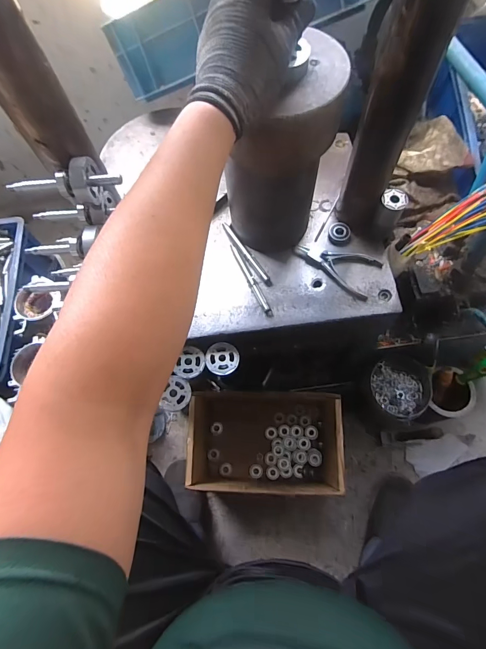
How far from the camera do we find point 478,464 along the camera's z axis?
0.43m

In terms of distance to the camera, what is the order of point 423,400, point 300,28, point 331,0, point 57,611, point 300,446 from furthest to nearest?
point 300,446 > point 423,400 > point 331,0 > point 300,28 > point 57,611

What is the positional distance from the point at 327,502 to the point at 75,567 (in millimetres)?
768

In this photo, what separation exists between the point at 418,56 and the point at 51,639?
52.7 cm

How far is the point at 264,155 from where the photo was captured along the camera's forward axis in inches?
15.09

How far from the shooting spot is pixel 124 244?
23.6 cm

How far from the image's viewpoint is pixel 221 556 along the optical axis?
0.80 meters

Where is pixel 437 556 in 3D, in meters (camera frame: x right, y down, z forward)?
(0.237, 0.283, 0.426)

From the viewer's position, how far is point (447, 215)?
55.7cm

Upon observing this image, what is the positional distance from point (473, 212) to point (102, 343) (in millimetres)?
556

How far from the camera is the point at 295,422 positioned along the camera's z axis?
0.86 meters

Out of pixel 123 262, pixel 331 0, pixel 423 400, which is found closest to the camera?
pixel 123 262

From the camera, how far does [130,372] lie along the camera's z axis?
0.735 feet

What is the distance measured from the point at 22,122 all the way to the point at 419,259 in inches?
24.94

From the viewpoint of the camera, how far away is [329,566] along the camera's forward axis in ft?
2.60

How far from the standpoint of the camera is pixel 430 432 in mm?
711

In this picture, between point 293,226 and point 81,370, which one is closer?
point 81,370

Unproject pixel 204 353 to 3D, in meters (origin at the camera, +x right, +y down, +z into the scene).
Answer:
(-0.061, 0.046, 0.549)

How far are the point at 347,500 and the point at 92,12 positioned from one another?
4.113ft

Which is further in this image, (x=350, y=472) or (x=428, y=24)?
(x=350, y=472)

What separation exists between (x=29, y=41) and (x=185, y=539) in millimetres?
620

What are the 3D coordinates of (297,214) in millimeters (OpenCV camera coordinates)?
(84, -170, 541)

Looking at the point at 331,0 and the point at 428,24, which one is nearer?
the point at 428,24
